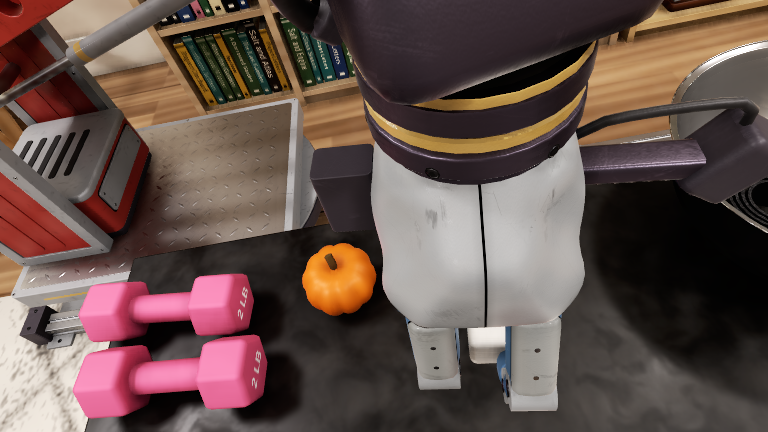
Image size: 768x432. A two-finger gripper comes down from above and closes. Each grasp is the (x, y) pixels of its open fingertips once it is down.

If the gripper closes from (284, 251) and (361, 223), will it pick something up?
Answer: No

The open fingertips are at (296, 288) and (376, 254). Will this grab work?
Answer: Yes

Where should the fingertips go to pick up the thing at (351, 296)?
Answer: [[314, 313], [360, 242]]

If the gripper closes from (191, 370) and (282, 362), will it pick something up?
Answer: Yes

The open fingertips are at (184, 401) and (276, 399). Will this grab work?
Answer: Yes

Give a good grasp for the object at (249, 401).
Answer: [[194, 374], [278, 365]]

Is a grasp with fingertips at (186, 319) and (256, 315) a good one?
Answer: Yes

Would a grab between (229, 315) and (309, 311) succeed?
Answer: No

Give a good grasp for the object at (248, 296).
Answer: [[189, 339], [257, 275]]

